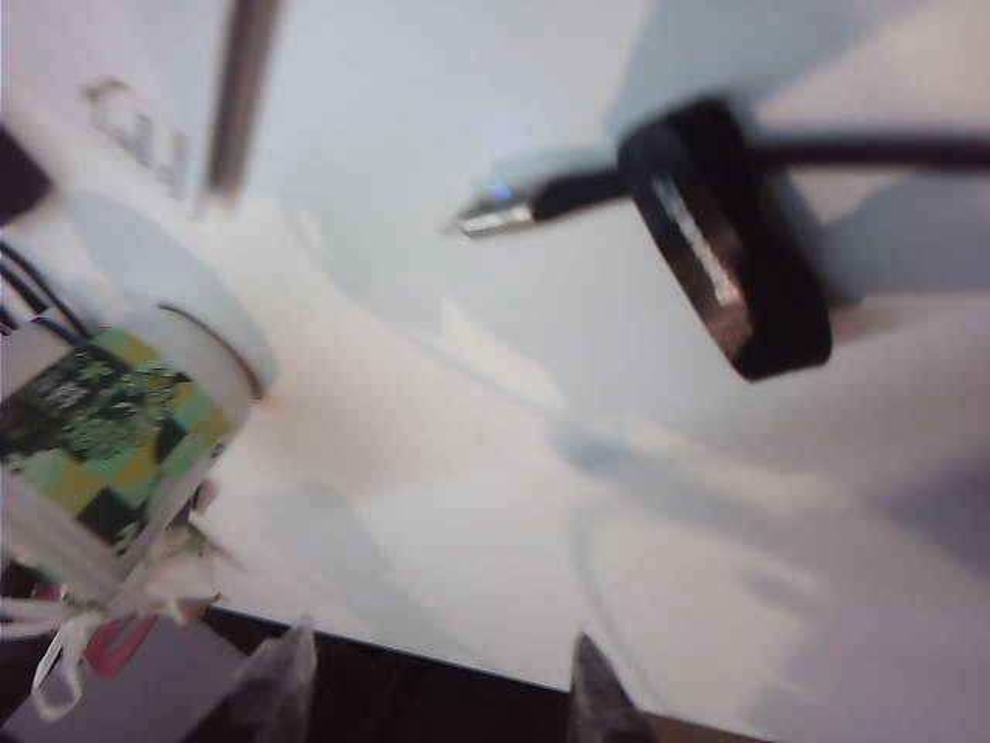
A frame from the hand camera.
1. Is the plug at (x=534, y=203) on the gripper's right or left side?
Right
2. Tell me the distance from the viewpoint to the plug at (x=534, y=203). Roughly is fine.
5 in
